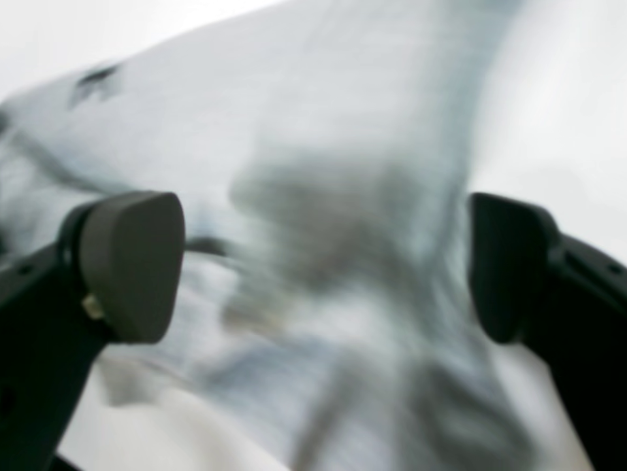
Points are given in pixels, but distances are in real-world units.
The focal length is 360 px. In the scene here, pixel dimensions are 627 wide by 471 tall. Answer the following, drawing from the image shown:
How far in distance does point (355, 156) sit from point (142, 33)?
0.156 m

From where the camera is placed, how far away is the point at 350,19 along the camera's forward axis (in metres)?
0.137

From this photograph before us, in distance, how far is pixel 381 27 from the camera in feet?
0.429

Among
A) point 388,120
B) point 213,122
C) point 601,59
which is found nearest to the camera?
point 601,59

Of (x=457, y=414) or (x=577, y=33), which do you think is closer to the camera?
(x=577, y=33)

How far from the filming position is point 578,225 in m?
0.108

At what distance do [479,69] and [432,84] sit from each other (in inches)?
0.61

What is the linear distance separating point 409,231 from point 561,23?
0.078 m

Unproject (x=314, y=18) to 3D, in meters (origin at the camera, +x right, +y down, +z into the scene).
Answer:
(0.001, -0.088, 0.145)

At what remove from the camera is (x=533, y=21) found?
0.344 ft

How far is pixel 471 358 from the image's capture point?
0.134m

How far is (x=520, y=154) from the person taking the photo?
0.113 metres

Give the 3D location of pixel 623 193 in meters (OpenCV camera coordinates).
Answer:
(0.089, -0.012, 0.101)

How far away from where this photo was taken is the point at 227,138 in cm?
18.4

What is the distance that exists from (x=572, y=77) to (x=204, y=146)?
6.38 inches

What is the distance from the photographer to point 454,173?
0.411ft

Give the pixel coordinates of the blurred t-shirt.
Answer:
[304, 197]

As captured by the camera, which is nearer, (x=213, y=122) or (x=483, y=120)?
(x=483, y=120)
